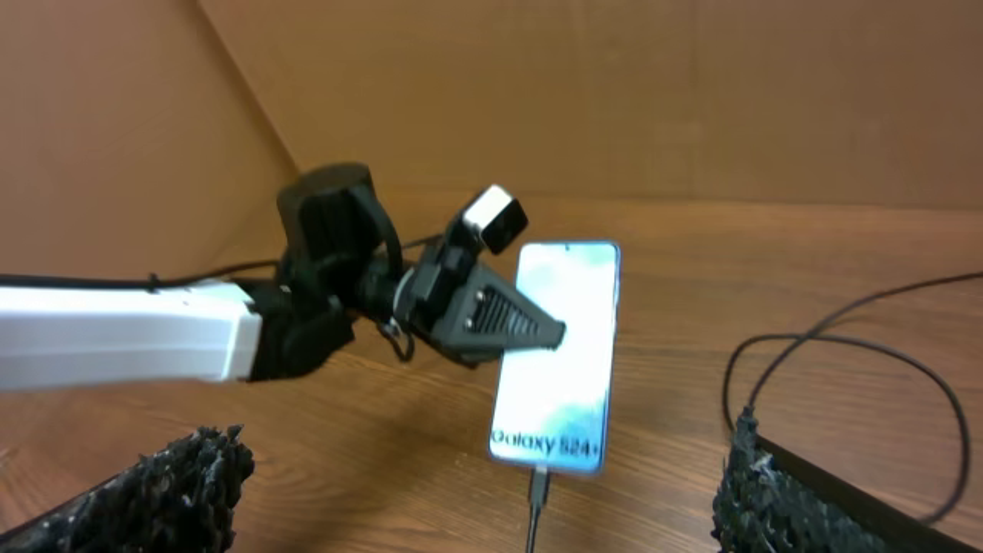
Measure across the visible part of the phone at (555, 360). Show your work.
Actual size ≈ 15.4 cm
Edges: (545, 467), (567, 243)
Size in pixels = √((567 - 545)² + (467 - 243)²) = 225 px
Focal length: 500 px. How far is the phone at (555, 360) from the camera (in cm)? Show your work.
Depth = focal length · actual size / size in pixels = 500 · 15.4 / 225 = 34.2 cm
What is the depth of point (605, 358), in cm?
31.3
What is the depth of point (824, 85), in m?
0.559
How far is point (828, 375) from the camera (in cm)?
49.3
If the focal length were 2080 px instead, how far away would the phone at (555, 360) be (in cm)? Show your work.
Depth = focal length · actual size / size in pixels = 2080 · 15.4 / 225 = 142.4 cm
